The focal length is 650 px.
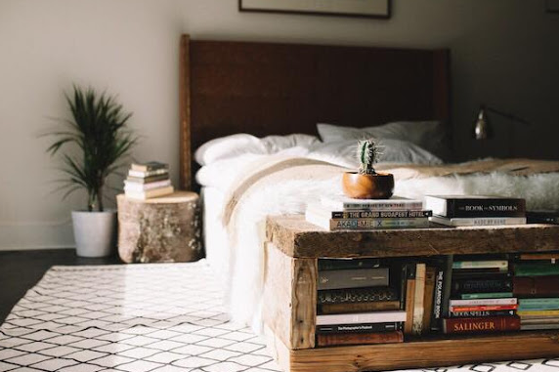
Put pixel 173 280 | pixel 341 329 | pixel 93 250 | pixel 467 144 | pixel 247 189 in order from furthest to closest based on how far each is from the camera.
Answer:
pixel 467 144 > pixel 93 250 > pixel 173 280 > pixel 247 189 > pixel 341 329

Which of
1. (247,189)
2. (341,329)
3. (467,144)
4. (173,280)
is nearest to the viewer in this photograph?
(341,329)

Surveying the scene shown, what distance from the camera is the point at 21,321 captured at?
258 cm

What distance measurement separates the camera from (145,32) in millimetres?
4481

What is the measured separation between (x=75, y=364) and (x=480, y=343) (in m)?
1.28

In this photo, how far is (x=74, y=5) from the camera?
4358 mm

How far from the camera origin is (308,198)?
7.73ft

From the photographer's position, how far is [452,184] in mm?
2425

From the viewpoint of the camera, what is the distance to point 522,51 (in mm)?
5267

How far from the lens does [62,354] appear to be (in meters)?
2.16

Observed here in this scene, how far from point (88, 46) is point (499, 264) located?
3.28 meters

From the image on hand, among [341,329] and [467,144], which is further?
[467,144]

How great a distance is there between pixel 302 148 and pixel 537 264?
6.18 ft

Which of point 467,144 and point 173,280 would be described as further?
point 467,144

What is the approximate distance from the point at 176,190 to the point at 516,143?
2790mm

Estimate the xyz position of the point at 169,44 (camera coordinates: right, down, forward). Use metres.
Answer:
(-0.77, -0.99, 4.53)

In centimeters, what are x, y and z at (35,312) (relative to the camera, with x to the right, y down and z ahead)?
(-102, 53, 272)

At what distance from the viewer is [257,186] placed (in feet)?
8.23

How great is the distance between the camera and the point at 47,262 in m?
3.90

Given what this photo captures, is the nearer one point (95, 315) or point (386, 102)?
point (95, 315)

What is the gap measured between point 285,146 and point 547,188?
200 cm

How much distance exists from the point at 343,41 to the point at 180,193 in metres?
1.74

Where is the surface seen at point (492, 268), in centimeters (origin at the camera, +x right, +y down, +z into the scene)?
(69, 27, 210)
